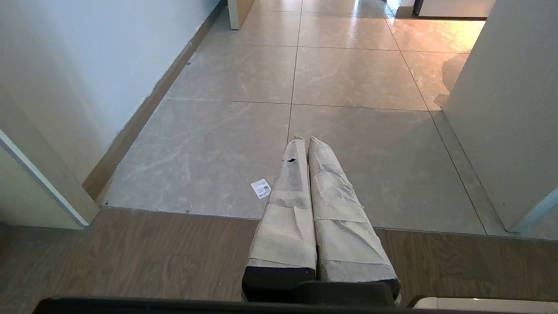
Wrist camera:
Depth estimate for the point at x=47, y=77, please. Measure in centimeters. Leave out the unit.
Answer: 72.6
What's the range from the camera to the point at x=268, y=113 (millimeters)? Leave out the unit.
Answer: 1238
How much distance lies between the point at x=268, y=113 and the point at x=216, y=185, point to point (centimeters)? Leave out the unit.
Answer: 44.0
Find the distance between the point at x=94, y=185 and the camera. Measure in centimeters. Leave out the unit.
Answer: 90.1
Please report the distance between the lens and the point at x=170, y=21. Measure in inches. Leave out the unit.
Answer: 53.5
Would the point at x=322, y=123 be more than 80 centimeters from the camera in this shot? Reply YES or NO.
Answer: YES
